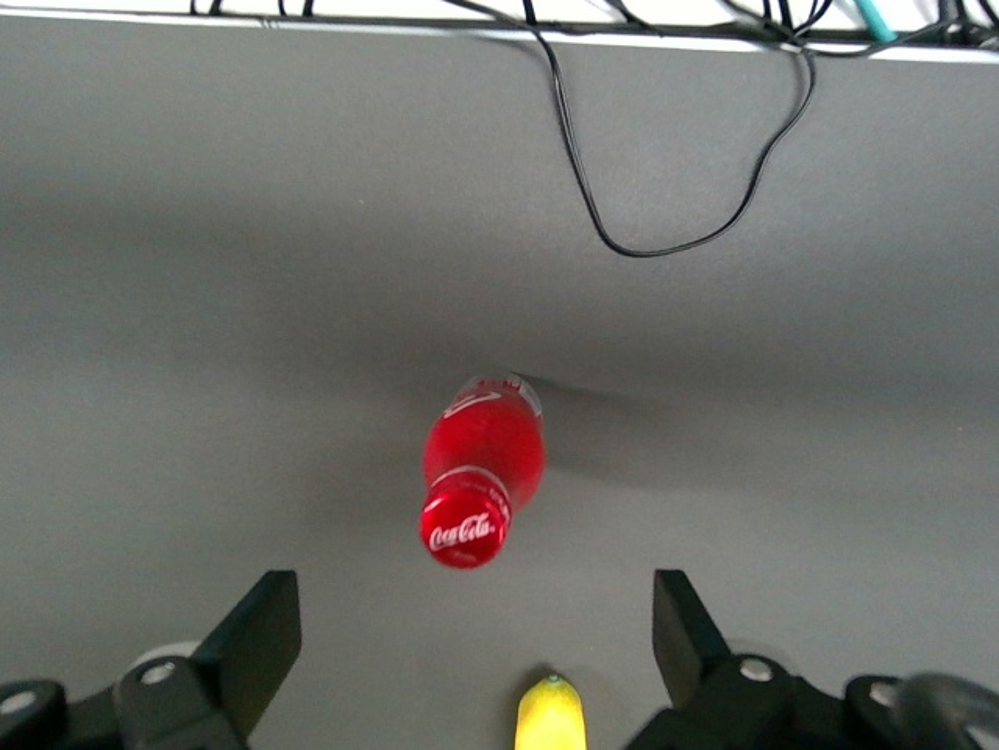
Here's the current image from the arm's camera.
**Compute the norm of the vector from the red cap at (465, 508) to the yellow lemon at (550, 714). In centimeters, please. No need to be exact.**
22 cm

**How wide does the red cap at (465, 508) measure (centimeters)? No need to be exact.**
3 cm

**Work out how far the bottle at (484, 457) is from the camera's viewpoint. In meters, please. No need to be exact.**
0.21 m

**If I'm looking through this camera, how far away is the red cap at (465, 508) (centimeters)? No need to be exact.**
18 cm

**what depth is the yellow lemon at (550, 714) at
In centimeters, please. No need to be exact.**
34 cm

